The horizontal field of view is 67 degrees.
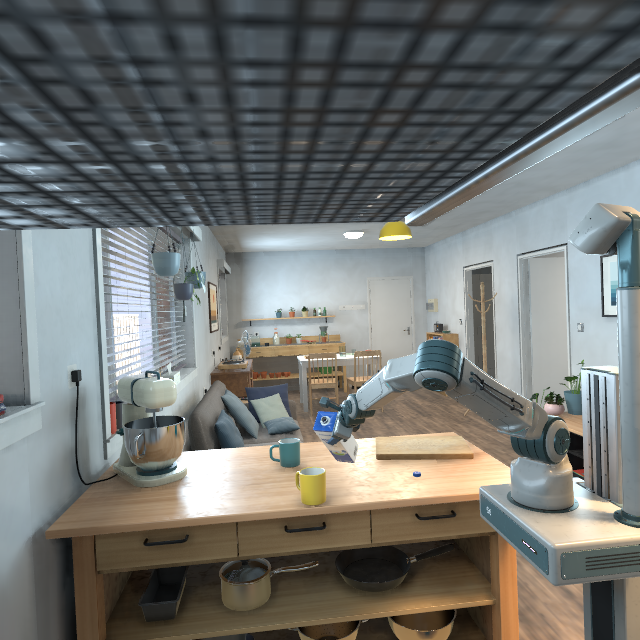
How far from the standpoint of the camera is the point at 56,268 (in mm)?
1564

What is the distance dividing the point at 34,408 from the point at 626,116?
3494mm

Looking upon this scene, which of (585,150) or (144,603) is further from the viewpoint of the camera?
(585,150)

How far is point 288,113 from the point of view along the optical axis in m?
0.095

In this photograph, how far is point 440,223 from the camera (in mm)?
6622

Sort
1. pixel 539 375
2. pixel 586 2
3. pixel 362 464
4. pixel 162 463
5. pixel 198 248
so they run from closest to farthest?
1. pixel 586 2
2. pixel 162 463
3. pixel 362 464
4. pixel 198 248
5. pixel 539 375

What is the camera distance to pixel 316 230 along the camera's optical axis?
6771 mm

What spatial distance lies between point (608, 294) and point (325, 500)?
3.952m

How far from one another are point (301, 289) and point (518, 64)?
29.189 ft

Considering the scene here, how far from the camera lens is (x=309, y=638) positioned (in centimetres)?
163.5

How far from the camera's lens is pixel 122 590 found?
5.785 feet

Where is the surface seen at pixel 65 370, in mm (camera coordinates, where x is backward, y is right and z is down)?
(-1598, -844, 167)

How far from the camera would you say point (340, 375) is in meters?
8.511

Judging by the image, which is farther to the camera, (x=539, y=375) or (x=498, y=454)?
(x=539, y=375)

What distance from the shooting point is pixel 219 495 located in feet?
5.005

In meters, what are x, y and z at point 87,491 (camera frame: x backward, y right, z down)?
(-1.610, -0.776, 0.573)

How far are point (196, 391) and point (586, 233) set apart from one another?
3947 mm

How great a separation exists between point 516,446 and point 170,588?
134.9cm

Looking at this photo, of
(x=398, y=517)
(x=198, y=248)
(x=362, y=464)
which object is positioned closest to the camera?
(x=398, y=517)

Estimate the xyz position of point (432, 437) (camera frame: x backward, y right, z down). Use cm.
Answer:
(-201.1, 46.9, 49.0)

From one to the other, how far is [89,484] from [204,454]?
449mm

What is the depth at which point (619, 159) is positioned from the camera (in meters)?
3.910

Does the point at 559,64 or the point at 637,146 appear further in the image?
the point at 637,146
